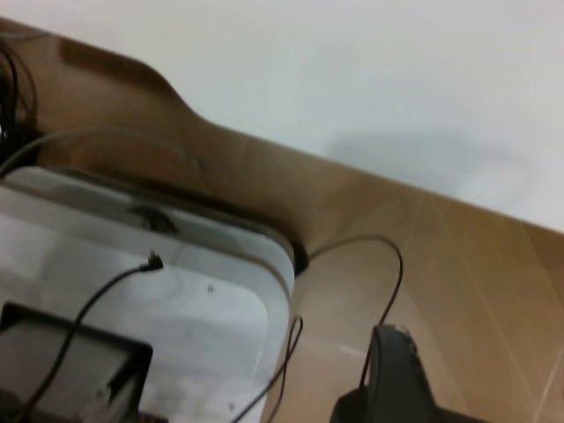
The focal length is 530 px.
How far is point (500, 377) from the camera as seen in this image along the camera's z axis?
1.167 meters

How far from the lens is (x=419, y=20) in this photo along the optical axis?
0.352m

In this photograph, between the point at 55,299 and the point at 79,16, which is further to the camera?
the point at 55,299

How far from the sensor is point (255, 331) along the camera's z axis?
662 mm

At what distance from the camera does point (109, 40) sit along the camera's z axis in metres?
0.369

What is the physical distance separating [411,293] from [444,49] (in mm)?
855

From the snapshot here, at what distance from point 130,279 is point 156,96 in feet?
1.851

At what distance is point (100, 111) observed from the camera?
1127 millimetres

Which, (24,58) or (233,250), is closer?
(233,250)

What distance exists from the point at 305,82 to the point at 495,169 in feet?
0.468

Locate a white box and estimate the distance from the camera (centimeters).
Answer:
(176,292), 65.8 centimeters

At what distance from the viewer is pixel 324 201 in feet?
3.688

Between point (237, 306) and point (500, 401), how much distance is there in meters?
0.802

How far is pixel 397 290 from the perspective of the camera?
114.7 centimetres

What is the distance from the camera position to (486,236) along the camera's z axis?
1.114 m

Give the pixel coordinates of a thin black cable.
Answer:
(401, 266)

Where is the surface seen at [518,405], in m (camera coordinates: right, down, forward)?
(0.525, 0.413, 1.176)

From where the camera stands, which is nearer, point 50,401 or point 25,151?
point 50,401

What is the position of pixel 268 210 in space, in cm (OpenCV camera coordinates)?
(-1.9, -1.3, 113.6)
